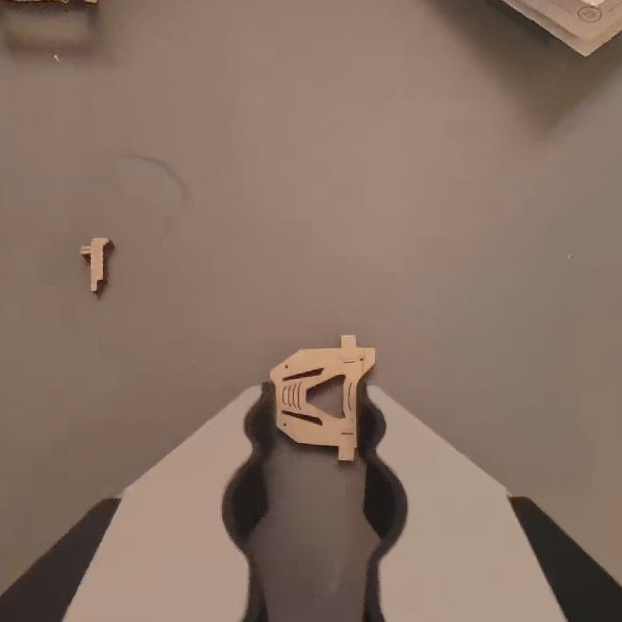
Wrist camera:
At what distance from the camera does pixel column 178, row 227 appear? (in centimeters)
17.7
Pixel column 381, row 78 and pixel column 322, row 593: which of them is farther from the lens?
pixel column 381, row 78
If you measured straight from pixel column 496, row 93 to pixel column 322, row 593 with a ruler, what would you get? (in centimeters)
15.8
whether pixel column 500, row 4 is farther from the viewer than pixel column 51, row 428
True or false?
True.
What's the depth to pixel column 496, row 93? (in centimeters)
18.8
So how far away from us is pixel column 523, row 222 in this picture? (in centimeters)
17.2
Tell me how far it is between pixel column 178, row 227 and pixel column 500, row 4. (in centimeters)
12.2
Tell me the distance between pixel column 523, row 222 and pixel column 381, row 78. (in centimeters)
6.3
